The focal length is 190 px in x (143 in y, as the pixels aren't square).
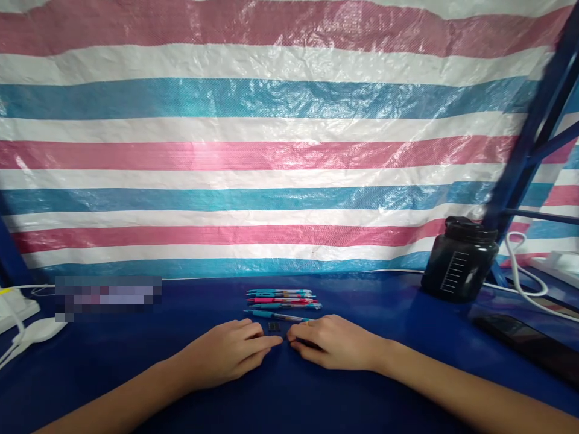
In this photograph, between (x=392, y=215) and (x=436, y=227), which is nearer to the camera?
(x=392, y=215)

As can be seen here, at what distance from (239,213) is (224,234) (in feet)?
0.307

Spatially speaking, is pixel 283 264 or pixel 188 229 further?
pixel 283 264

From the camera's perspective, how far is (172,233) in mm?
501

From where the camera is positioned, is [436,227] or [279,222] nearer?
[279,222]

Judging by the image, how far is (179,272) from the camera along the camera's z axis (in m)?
0.544

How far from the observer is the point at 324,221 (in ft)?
1.731

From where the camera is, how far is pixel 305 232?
532mm

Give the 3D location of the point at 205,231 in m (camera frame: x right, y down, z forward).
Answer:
(-0.228, 0.053, 0.507)

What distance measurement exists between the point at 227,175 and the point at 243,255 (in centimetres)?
29.4

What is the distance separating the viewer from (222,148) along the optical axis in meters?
0.392

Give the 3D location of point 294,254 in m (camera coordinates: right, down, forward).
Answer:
(0.013, 0.140, 0.548)

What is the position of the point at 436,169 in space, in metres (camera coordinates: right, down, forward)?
(0.326, -0.142, 0.459)

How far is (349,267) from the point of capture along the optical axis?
561 mm

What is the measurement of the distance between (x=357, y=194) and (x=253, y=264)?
383 millimetres

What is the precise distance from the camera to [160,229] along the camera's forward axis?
494 mm

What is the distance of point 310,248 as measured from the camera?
0.541 meters

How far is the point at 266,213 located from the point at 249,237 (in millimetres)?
105

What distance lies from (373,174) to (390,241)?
23.7cm

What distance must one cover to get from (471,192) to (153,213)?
82.9cm

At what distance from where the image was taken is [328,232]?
53.0 cm
